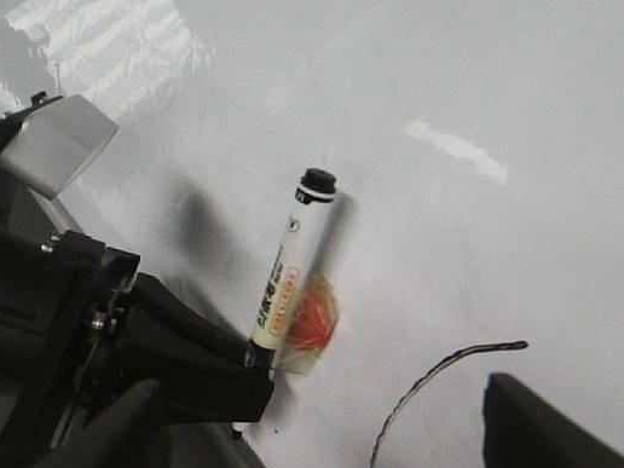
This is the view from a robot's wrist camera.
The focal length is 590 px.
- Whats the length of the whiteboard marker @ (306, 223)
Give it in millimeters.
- 90 mm.
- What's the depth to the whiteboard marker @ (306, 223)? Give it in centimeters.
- 23.5 cm.
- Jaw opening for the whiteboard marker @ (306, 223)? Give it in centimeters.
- 1.5 cm.
